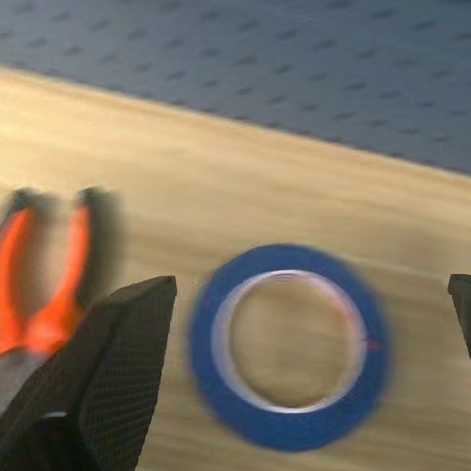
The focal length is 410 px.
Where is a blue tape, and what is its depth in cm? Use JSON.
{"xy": [287, 429], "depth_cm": 18.0}
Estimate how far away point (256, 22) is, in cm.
23.4
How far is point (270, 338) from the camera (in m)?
0.204
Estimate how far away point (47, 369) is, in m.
0.063
